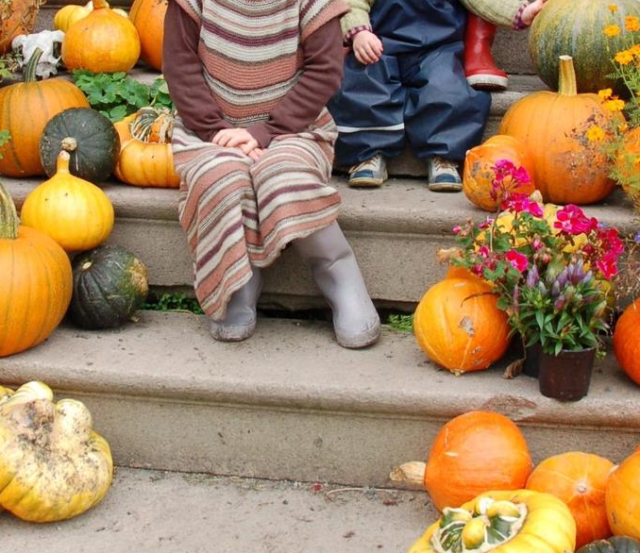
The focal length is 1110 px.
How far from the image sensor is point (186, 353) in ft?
9.97

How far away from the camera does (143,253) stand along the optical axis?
136 inches

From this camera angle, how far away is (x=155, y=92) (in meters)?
3.89

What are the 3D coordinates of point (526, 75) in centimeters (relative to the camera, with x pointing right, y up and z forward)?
(78, 76, 419)

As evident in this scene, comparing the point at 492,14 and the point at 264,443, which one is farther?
the point at 492,14

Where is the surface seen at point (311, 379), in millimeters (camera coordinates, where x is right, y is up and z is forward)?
(-21, -266, 2859)

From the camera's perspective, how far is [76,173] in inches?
135

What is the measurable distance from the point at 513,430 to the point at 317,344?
2.28 ft

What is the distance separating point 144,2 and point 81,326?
158 centimetres

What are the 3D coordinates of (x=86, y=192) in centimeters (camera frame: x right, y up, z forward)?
(-69, 25, 326)

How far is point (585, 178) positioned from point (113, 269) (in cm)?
139

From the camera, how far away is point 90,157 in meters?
3.42

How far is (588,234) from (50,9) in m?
2.71

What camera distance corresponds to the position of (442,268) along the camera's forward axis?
3.31 metres

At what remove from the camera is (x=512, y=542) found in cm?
223

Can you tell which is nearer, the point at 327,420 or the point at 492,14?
the point at 327,420

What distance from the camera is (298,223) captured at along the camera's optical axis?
2984 millimetres

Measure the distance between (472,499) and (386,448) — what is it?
0.39m

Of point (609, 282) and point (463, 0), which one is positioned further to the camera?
point (463, 0)

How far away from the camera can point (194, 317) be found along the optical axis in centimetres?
333

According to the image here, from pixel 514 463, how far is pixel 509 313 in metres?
0.39
